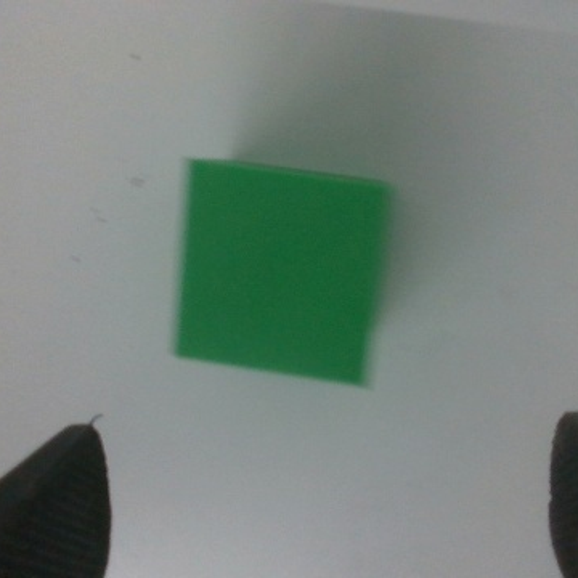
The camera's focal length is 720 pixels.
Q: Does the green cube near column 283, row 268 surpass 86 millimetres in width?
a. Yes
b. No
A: b
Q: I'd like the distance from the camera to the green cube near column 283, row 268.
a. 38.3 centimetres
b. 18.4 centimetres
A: b
